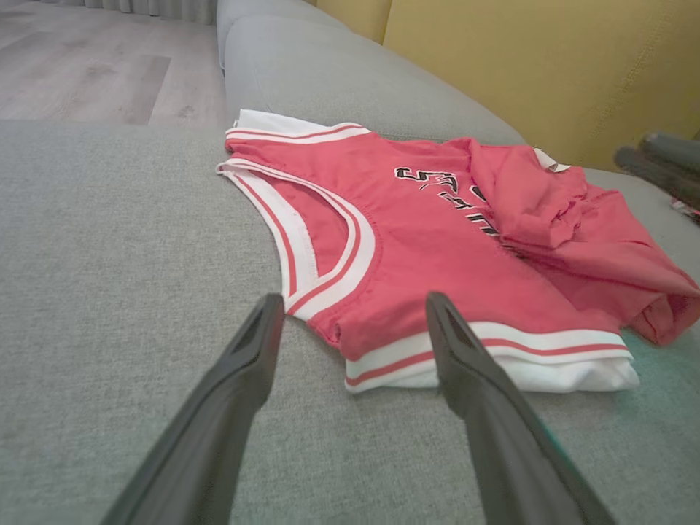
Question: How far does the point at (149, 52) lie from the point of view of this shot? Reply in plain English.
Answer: The point at (149, 52) sits 1924 mm from the camera.

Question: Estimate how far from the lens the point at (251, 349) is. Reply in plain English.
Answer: The distance between the lens and the point at (251, 349) is 81 mm.

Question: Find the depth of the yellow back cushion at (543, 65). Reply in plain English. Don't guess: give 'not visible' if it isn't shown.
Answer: The range from the camera to the yellow back cushion at (543, 65) is 748 mm.

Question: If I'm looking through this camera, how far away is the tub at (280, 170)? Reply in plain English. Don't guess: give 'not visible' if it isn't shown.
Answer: not visible

